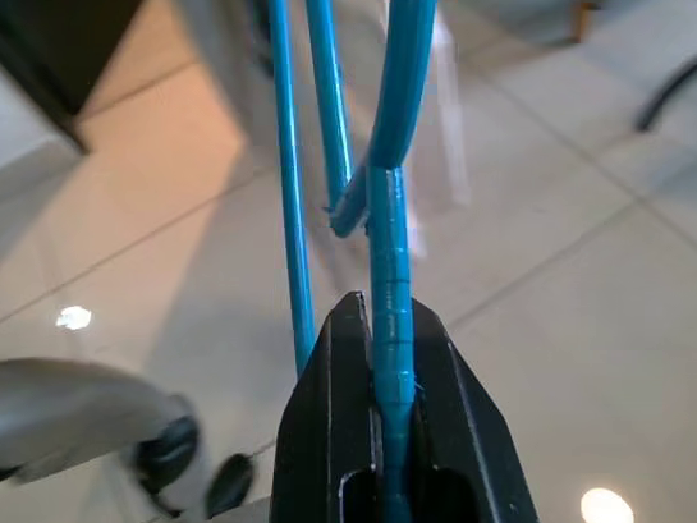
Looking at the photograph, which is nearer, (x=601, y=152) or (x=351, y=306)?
(x=351, y=306)

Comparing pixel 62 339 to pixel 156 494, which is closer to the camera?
pixel 156 494

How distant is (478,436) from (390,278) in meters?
0.02

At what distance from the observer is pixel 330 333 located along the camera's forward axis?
0.276 feet

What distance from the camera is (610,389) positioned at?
2.881 feet

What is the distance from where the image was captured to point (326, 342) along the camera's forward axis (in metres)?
0.08

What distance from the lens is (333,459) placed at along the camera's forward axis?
6.5 cm

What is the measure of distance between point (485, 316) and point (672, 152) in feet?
1.69

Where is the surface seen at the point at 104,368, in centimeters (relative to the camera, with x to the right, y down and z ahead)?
(-23.9, 10.5, 50.2)

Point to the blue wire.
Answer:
(393,312)

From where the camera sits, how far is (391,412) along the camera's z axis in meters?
0.07

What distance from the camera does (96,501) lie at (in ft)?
2.84

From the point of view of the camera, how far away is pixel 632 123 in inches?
42.32

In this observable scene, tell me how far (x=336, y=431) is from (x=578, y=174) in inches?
42.94

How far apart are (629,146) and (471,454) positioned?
45.64 inches

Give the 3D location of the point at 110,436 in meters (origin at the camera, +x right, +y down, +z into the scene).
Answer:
(-0.231, 0.170, 0.501)

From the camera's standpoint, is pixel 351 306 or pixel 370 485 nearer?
pixel 370 485

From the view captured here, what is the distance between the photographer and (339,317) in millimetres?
88
